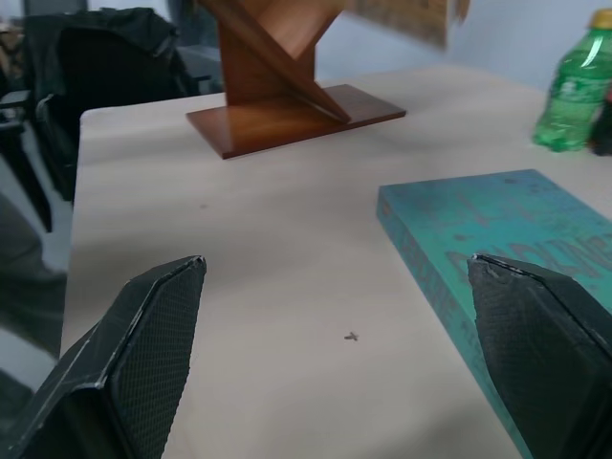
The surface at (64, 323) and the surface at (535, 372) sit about 301 millimeters from each other.
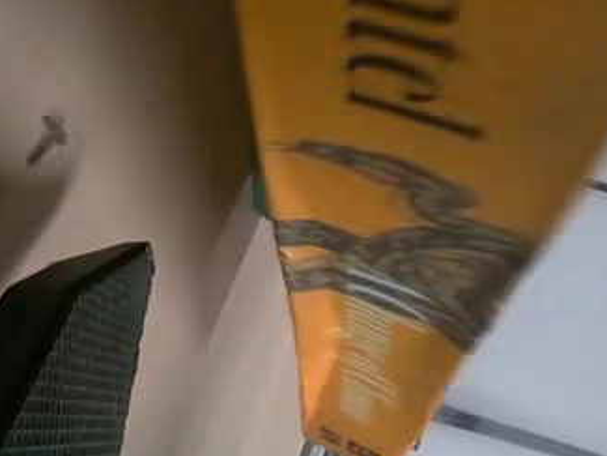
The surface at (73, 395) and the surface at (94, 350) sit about 7 millimeters from each other.
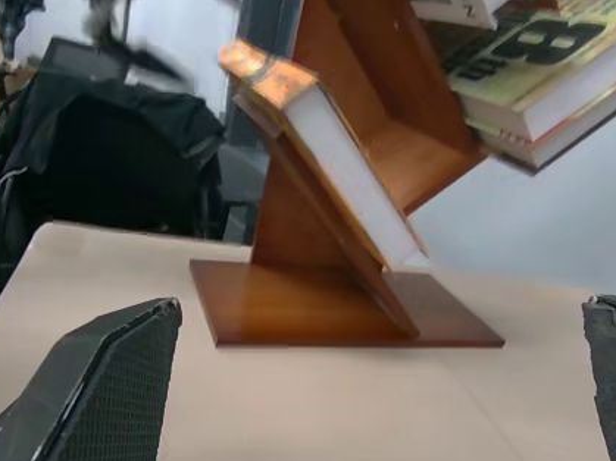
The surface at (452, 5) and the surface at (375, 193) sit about 143 millimeters from each other.
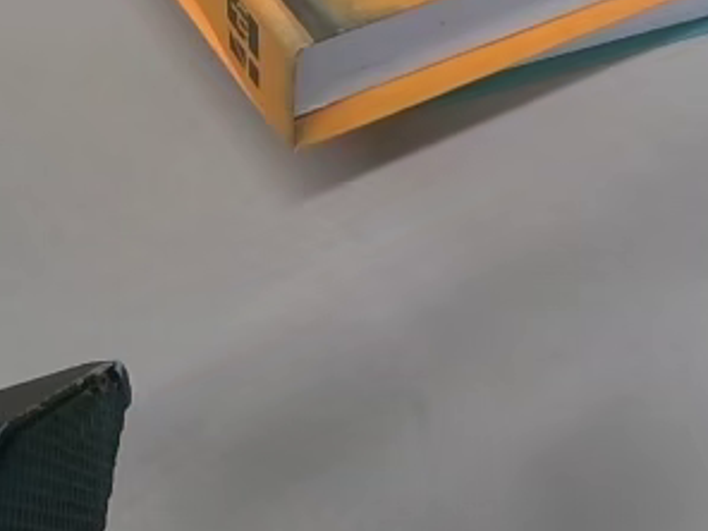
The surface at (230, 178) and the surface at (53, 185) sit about 39 millimeters from each other.
